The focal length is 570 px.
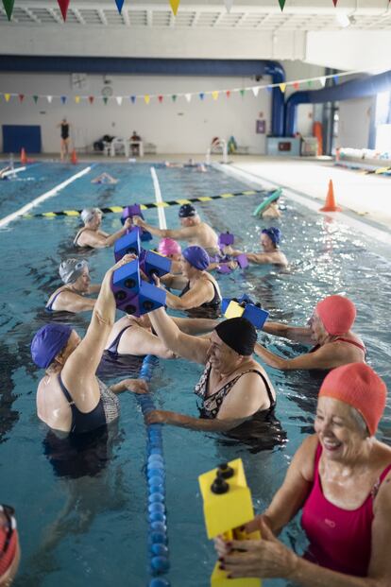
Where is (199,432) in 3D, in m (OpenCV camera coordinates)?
(0.03, 0.88, 3.65)

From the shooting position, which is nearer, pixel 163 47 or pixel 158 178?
pixel 158 178

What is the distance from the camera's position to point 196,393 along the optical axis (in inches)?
149

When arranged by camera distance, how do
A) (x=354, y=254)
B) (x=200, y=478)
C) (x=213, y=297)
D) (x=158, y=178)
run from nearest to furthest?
(x=200, y=478), (x=213, y=297), (x=354, y=254), (x=158, y=178)

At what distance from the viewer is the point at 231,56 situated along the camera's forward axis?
82.0 ft

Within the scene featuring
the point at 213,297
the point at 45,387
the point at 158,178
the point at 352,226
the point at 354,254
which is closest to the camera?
the point at 45,387

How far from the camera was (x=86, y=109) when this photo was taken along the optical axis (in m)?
32.3

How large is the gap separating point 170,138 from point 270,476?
105ft

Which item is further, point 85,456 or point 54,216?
point 54,216

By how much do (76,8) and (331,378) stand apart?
19.2 meters

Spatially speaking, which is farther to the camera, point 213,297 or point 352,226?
point 352,226

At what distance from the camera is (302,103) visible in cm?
3044

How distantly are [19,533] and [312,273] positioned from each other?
18.6ft

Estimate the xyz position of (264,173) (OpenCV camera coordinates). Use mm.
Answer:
(2507, -4332, 20750)

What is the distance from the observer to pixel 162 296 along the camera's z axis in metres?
2.76

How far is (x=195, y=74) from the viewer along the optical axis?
97.9ft

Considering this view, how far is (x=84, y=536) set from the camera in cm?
283

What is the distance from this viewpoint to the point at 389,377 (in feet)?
14.8

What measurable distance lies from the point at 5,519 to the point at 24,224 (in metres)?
10.1

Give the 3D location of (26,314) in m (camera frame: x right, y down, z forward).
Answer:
(-1.79, 0.22, 6.11)

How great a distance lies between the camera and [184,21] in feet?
73.6

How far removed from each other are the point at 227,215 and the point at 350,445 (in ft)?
35.2

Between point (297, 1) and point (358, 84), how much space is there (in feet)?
24.3
